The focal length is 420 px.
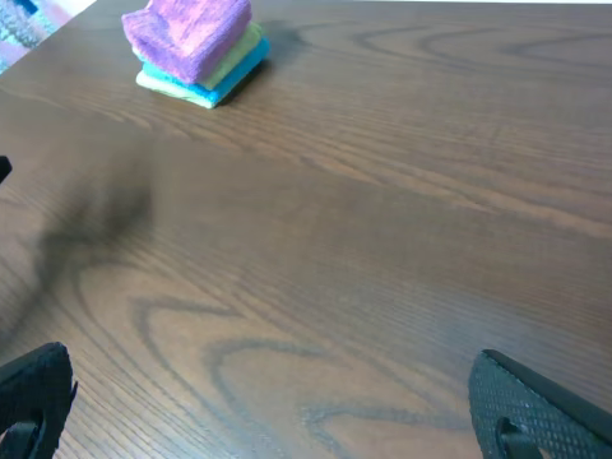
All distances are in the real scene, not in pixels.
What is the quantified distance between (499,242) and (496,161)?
95 mm

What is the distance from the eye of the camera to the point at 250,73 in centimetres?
59.4

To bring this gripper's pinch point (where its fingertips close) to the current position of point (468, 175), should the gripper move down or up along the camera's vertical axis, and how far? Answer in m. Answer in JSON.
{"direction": "up", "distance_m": 0.086}

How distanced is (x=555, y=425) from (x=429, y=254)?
30.5cm

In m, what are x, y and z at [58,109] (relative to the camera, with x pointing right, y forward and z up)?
(-0.417, 0.657, 0.203)

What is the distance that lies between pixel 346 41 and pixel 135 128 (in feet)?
1.066

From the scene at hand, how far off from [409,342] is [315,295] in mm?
86

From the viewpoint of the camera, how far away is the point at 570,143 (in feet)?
1.347

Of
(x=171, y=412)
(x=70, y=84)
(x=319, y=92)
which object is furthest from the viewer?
(x=70, y=84)

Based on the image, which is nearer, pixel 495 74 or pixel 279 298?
pixel 279 298

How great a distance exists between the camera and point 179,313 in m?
0.381

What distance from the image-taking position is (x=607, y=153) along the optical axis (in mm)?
396

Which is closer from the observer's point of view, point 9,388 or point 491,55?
point 9,388

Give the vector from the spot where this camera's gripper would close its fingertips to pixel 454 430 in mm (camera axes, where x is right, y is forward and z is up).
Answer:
(108, 193, -101)

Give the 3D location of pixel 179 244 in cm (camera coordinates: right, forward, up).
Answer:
(-13.5, 43.0, -1.6)

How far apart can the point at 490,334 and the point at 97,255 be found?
0.394 meters

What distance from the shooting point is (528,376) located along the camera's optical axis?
8.2 cm

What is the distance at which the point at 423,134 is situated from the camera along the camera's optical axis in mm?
455

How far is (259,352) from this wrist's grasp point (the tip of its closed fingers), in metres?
0.260

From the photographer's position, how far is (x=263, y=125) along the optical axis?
1.702 ft

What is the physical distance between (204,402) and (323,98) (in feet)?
1.239

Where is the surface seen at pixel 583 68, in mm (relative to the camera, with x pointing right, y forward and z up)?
(295, 467, 173)

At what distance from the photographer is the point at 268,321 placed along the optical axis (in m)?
0.359

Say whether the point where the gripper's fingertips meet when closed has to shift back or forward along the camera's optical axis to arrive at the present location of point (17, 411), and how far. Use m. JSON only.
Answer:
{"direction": "back", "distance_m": 0.023}

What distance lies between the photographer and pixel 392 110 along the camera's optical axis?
0.486 m

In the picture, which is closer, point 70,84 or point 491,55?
point 491,55

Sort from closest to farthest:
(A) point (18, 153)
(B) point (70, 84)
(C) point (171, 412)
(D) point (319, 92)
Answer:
(C) point (171, 412) → (D) point (319, 92) → (A) point (18, 153) → (B) point (70, 84)
